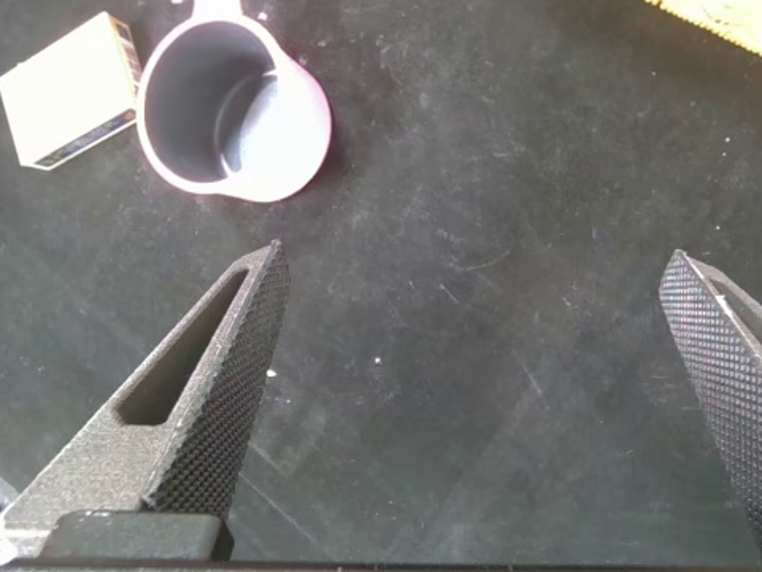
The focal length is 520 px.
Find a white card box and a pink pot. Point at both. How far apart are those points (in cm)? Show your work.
White card box: pixel (73, 91), depth ≈ 32.0 cm
Pink pot: pixel (234, 110), depth ≈ 30.8 cm
Gap across the image ≈ 10.8 cm
Depth gap = 32.0 - 30.8 = 1.2 cm
Straight-line distance = √(gap across the image² + depth gap²) = √(10.8² + 1.2²) = 10.9 cm
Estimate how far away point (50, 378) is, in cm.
35.0
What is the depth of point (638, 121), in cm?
24.7
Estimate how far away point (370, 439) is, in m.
0.287
